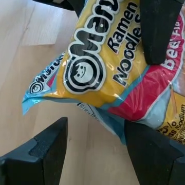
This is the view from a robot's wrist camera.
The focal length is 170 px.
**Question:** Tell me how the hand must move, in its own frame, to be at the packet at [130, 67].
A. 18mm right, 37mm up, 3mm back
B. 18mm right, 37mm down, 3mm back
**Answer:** A

